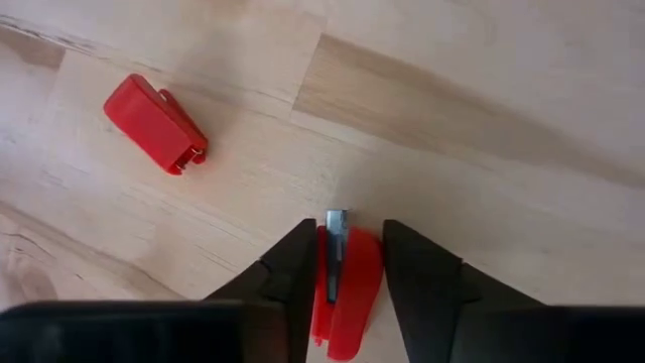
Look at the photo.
Input: Calculate the distance from the point @ x=343, y=293 to the spot at x=391, y=324.
Output: Approx. 19 millimetres.
Input: I need to know which is nearer the camera, the spot at x=25, y=232 or the spot at x=297, y=207.
Output: The spot at x=297, y=207.
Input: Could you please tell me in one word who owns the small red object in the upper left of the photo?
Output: Unknown
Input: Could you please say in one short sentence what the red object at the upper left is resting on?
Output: The red object is resting on a light wooden surface.
Input: Is the separation between the point @ x=343, y=293 and the camera under 40 millimetres? (yes/no)
Output: No.
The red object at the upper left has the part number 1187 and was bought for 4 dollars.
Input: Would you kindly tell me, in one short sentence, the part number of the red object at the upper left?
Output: Its part number is 1187.
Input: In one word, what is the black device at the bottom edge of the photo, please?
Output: Gripper
